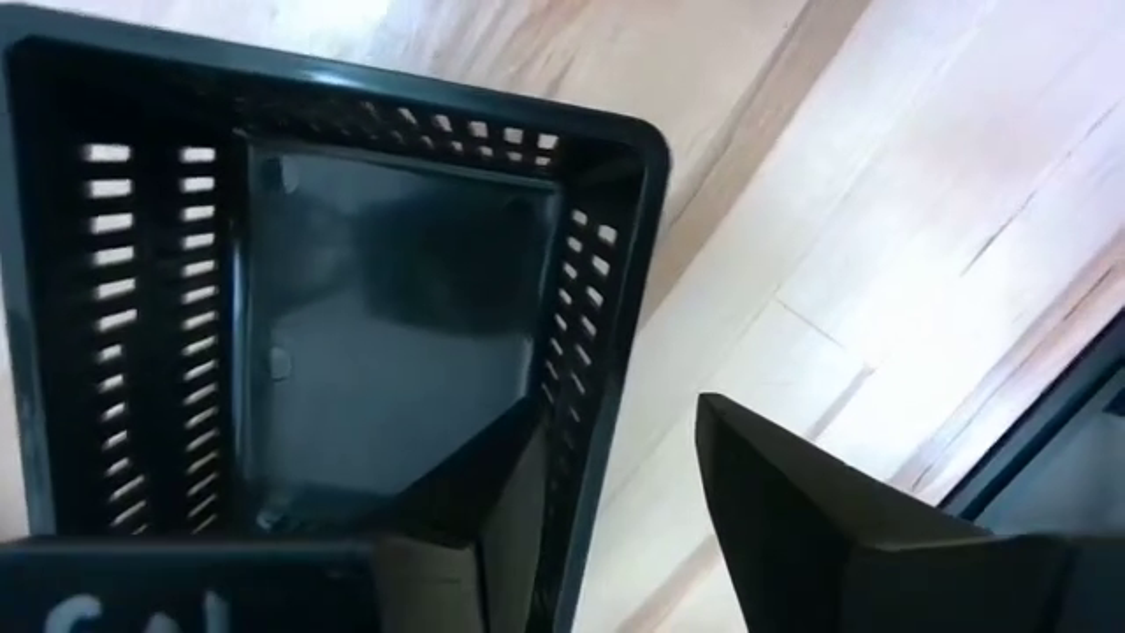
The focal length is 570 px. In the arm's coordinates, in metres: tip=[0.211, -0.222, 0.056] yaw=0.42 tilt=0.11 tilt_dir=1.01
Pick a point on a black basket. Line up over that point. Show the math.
Black basket: at (329, 245)
Spot straight below the gripper: (617, 416)
Error right in the picture ~ -0.071 m
Error up in the picture ~ 0.026 m
Picture right, in the arm's axes = (cos(yaw), sin(yaw)) = (cos(0.42), sin(0.42)) = (0.913, 0.408)
Picture up, in the arm's axes = (-sin(yaw), cos(yaw)) = (-0.408, 0.913)
Move = error right * picture right + error up * picture up = -0.071 * (0.913, 0.408) + 0.026 * (-0.408, 0.913) = (-0.075, -0.005) m
Target = tip + move = (0.211, -0.222) + (-0.075, -0.005) = (0.136, -0.227) m
Length of the move = sqrt((-0.075)**2 + (-0.005)**2) = 0.075 m
Lined up already (within 0.02 m)? 0.075 >= 0.02, so no
